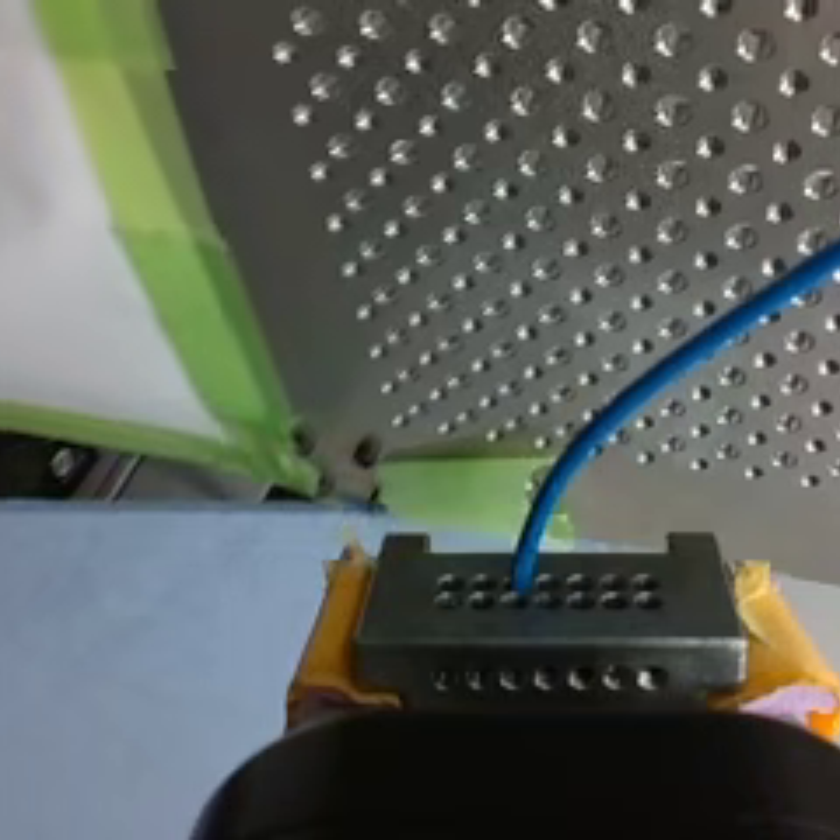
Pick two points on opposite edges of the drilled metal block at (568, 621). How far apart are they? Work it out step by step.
Physical size ≈ 4.0 cm
Opposite edges: (362, 621), (736, 621)
Size in the image = 736 - 362 = 374 px
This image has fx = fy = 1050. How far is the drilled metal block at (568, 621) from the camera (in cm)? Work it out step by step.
Depth = focal length * physical size / size in the image = 1050 * 4.0 / 374 = 11.2 cm
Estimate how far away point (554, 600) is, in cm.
11.5
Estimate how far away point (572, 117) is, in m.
0.289
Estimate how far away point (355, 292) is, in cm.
36.9
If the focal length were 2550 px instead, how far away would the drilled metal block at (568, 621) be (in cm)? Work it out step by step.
Depth = focal length * physical size / size in the image = 2550 * 4.0 / 374 = 27.3 cm
